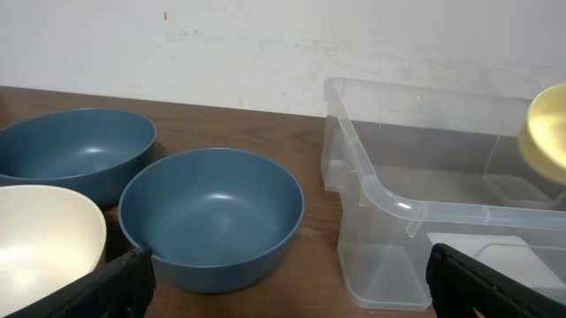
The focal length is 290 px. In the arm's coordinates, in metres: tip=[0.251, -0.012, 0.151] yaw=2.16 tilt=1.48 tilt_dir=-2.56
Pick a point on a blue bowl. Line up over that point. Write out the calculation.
Blue bowl: at (210, 208)
Spot straight below the gripper: below the image
Error right in the image ≈ -0.069 m
Error up in the image ≈ 0.198 m
Image right, in the arm's axes = (cos(yaw), sin(yaw)) = (cos(2.16), sin(2.16)) = (-0.556, 0.831)
Image up, in the arm's axes = (-sin(yaw), cos(yaw)) = (-0.831, -0.556)
Move = error right * image right + error up * image up = -0.069 * (-0.556, 0.831) + 0.198 * (-0.831, -0.556) = (-0.126, -0.167) m
Goal = tip + move = (0.251, -0.012) + (-0.126, -0.167) = (0.125, -0.179) m
Length of the move = sqrt((-0.126)^2 + (-0.167)^2) = 0.209 m
Lined up already (within 0.02 m)? 0.209 >= 0.02, so no
